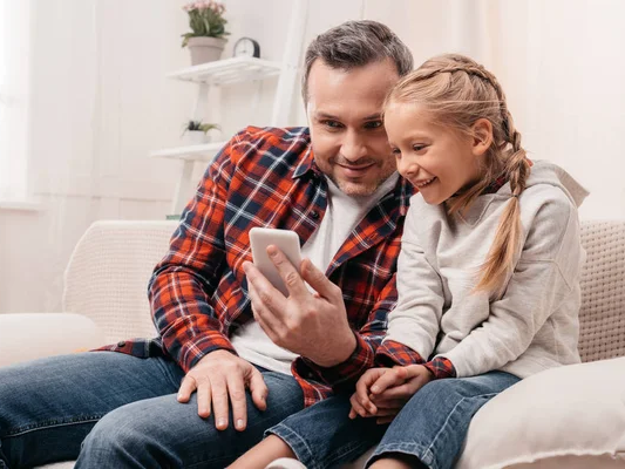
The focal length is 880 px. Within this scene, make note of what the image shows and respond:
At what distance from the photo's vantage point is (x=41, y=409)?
123 cm

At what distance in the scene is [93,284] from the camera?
1.91 metres

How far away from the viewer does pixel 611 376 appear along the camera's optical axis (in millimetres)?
944

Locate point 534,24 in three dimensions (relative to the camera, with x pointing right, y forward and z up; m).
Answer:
(0.59, 2.31, 0.56)

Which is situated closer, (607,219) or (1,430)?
(1,430)

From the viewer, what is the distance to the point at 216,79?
3.43 meters

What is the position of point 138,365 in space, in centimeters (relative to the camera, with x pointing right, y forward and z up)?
(-27, 136, -20)

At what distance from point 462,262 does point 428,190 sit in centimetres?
11

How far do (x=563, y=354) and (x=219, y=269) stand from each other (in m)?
0.58

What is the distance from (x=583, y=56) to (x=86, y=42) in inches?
72.0

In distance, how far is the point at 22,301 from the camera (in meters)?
3.10

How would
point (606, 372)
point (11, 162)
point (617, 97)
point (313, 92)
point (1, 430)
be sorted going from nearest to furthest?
point (606, 372)
point (1, 430)
point (313, 92)
point (617, 97)
point (11, 162)

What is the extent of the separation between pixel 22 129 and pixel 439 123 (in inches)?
86.2

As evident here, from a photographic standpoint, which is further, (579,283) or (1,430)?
(579,283)

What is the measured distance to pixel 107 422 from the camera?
1.05 m

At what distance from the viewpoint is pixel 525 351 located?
4.01 feet

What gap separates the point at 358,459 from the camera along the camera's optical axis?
1.14 meters

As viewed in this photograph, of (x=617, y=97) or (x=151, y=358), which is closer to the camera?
(x=151, y=358)

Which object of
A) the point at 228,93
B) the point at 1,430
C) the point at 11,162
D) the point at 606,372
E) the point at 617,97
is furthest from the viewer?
the point at 228,93

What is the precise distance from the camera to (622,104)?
83.9 inches

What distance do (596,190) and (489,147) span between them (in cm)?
102

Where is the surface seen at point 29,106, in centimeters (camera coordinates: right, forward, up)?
(-99, 308, 45)

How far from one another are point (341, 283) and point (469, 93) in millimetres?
346
